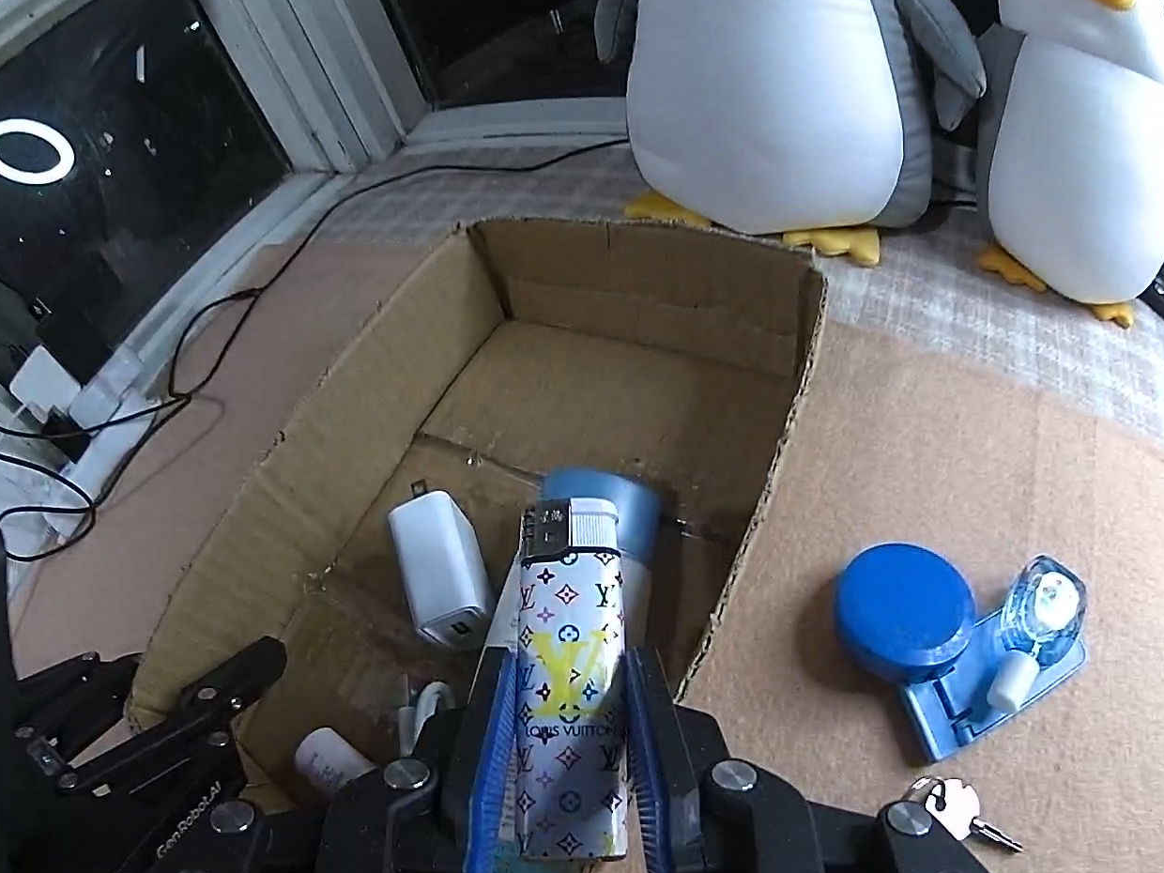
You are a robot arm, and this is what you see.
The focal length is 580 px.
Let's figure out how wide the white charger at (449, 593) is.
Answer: 1.1 inches
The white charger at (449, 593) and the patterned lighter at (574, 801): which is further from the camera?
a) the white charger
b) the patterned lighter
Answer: a)
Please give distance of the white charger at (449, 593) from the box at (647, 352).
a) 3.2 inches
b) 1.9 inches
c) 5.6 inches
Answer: c)
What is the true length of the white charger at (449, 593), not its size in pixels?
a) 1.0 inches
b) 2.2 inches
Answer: b)
